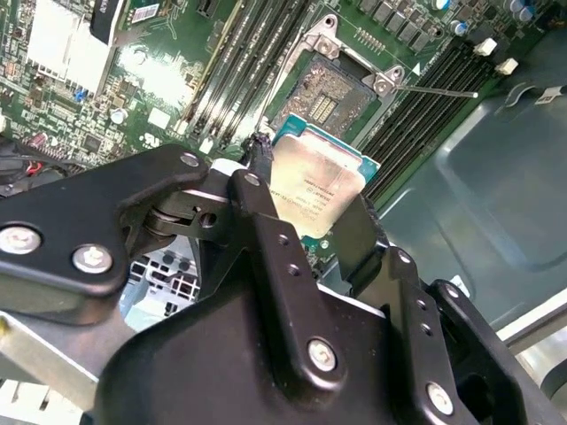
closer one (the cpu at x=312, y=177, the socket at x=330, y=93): The cpu
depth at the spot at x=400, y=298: 96 millimetres
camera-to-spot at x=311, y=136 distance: 144 millimetres
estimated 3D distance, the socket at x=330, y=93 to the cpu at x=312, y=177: 112 millimetres
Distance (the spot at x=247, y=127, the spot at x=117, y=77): 93 millimetres
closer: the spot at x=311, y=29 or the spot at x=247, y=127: The spot at x=311, y=29
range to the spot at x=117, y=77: 236 millimetres
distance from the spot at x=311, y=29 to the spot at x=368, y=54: 40 millimetres
